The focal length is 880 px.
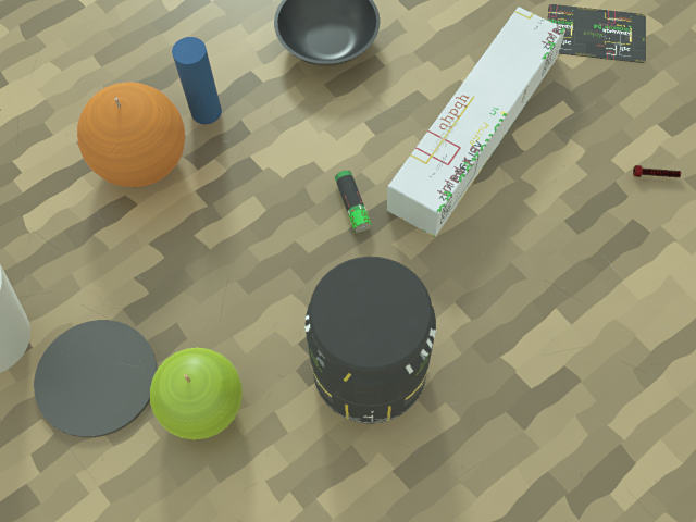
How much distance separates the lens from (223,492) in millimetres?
603

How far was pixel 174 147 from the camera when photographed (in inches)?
26.38

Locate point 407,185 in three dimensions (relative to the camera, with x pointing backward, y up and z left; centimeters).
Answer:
(-65.9, 5.7, -4.5)

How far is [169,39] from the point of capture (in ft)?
2.531

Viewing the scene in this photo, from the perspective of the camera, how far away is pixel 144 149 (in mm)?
651

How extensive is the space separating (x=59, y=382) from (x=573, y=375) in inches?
14.60

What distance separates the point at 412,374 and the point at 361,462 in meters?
0.099

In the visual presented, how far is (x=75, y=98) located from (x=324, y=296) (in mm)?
338

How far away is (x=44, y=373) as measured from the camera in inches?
25.10

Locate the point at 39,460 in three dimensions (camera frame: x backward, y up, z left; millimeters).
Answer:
(-615, -139, 214)

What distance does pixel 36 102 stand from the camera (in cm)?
74.5

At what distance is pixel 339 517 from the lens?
594 millimetres

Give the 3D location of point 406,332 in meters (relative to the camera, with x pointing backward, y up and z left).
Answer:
(-0.529, -0.043, -0.035)

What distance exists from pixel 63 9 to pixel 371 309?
447 mm

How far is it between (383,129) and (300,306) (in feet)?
0.558

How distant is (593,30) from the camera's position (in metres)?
0.766

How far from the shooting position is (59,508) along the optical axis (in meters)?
0.600
